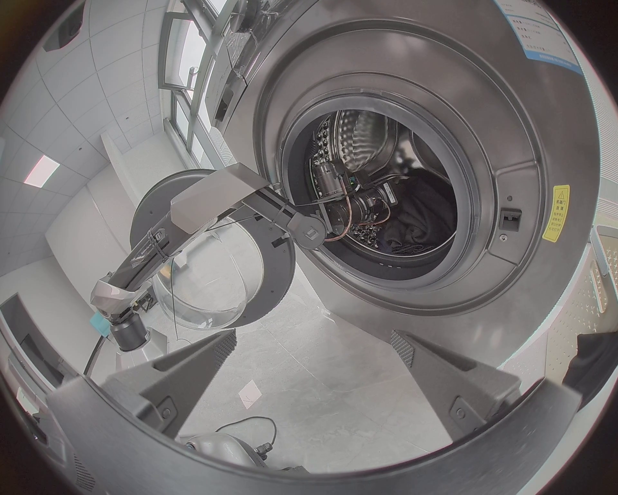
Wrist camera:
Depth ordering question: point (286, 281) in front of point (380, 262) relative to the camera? no
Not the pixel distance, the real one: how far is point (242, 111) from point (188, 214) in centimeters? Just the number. 20.7
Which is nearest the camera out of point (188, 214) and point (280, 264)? point (188, 214)
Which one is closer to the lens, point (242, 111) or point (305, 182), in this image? point (242, 111)
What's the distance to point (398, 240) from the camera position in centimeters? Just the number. 34.3
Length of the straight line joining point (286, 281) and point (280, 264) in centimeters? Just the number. 5.7
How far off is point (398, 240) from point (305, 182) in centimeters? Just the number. 24.1
